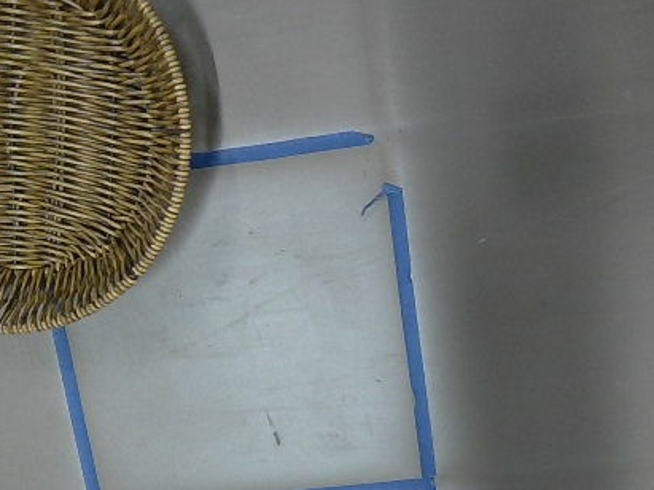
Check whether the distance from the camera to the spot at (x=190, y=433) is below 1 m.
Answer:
yes
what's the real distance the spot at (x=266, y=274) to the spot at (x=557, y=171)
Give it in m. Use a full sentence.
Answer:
The spot at (x=557, y=171) lies at a distance from the spot at (x=266, y=274) of about 0.197 m.
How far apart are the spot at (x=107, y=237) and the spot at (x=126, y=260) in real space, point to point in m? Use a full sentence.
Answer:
A straight line from the spot at (x=107, y=237) to the spot at (x=126, y=260) would be 0.029 m long.
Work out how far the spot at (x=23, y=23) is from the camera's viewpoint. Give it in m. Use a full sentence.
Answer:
Measured from the camera, the spot at (x=23, y=23) is 0.475 m away.
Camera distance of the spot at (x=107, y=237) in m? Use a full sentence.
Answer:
Measured from the camera, the spot at (x=107, y=237) is 0.494 m away.
